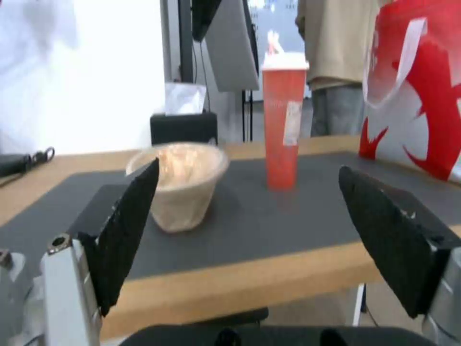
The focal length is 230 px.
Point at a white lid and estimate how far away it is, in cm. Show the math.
Location: (288, 60)
Endpoints: (264, 61), (306, 60)
Size in pixels = sqrt((306 - 264)^2 + (61 - 60)^2) = 42 px
True size ≈ 7.1 cm
Depth = focal length * true size / size in pixels = 230 * 7.1 / 42 = 38.9 cm
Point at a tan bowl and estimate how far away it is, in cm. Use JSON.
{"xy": [192, 167], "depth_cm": 43.7}
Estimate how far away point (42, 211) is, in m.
0.401
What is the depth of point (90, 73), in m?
0.763
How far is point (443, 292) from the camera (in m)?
0.072
